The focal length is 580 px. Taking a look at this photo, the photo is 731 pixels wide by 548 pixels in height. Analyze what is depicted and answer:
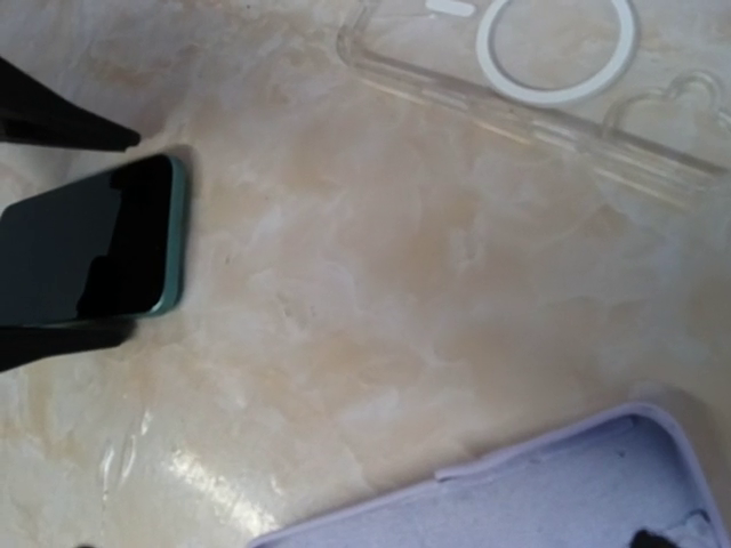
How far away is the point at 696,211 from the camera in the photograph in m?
0.157

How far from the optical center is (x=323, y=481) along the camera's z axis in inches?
7.60

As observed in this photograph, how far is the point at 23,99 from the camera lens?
0.673 feet

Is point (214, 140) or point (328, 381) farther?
point (214, 140)

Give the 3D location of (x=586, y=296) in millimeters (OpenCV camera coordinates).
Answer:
(68, 6, 167)

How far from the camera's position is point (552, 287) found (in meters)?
0.172

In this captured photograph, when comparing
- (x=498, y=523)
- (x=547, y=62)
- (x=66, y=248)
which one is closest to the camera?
(x=498, y=523)

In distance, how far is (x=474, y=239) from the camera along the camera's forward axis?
0.610 ft

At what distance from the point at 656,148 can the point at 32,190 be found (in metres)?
0.309

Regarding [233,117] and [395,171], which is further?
[233,117]

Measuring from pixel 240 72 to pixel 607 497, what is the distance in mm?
217

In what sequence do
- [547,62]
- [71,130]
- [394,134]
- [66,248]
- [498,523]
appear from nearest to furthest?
[498,523], [547,62], [394,134], [71,130], [66,248]

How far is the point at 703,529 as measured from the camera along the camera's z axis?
5.43 inches

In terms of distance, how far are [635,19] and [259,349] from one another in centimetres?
17.6

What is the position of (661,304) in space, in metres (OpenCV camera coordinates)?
(0.087, 0.009, 0.157)

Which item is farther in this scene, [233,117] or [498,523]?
[233,117]

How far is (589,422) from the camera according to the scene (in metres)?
0.157

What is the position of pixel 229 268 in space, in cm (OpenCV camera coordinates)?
(-5.2, -0.2, 22.7)

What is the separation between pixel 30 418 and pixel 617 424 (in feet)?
0.881

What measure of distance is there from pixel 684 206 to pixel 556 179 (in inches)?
1.58

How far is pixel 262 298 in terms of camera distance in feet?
0.713

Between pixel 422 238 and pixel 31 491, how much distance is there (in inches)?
9.13

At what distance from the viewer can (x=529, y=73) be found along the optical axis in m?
0.187
